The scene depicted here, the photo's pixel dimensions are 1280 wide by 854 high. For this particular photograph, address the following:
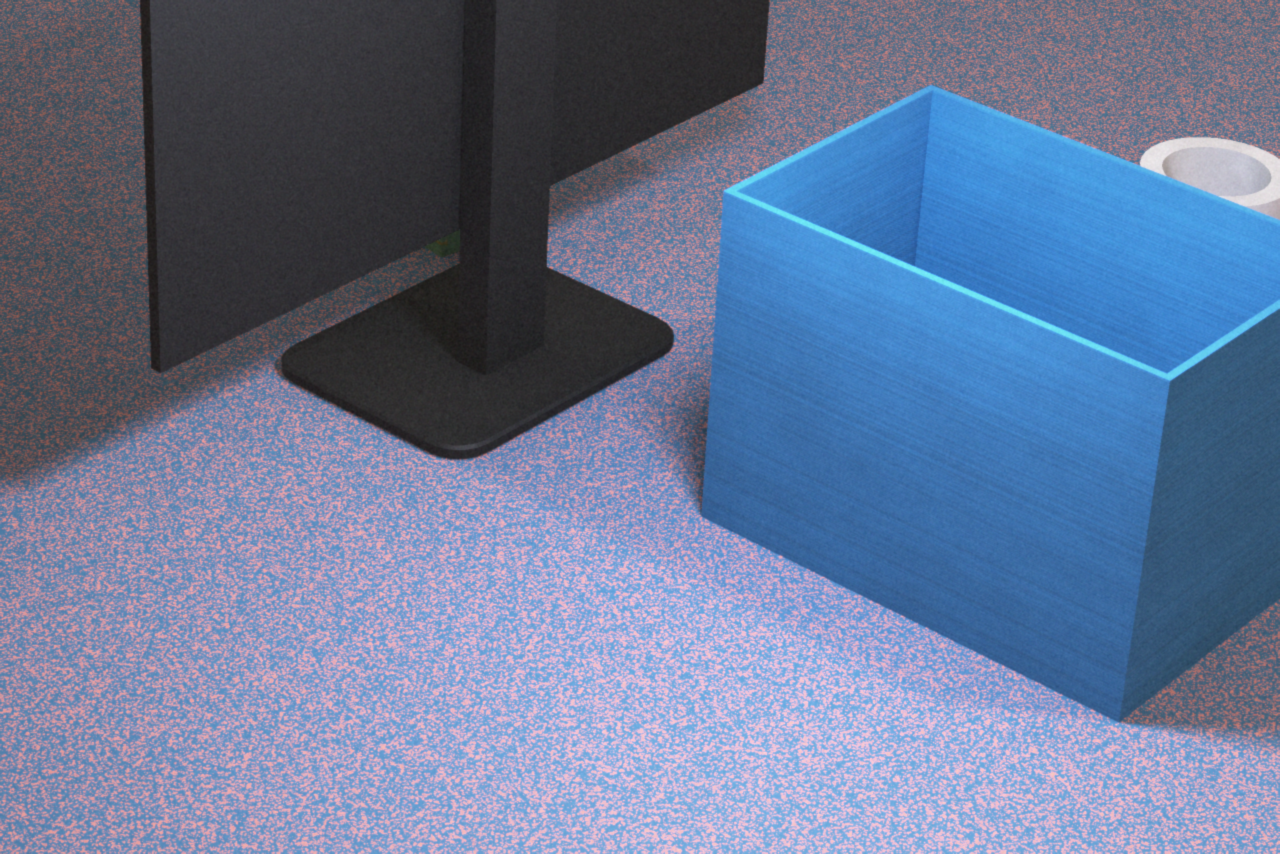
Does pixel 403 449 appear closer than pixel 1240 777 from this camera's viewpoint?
No

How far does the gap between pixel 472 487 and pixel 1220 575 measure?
45.4cm

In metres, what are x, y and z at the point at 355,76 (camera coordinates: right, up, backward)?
(-0.166, 0.205, -1.988)

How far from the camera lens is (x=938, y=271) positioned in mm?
2109

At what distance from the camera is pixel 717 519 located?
80.12 inches

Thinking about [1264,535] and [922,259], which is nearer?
[1264,535]

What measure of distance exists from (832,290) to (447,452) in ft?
0.992

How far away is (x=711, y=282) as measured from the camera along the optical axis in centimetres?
229.5

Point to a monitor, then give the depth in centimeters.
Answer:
(400, 163), 205.1 centimeters

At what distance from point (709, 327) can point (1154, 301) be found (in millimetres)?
349

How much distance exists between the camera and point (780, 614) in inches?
77.10

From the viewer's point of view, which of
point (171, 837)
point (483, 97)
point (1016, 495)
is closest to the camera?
point (171, 837)

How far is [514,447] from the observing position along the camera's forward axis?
210.1cm

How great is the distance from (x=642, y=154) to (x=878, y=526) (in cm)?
58.2

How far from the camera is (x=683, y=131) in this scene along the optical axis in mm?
2490

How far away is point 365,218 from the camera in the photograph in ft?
6.708

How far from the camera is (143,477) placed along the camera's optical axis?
2.051m

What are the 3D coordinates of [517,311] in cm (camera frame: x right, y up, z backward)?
(-7.8, 7.3, -215.5)
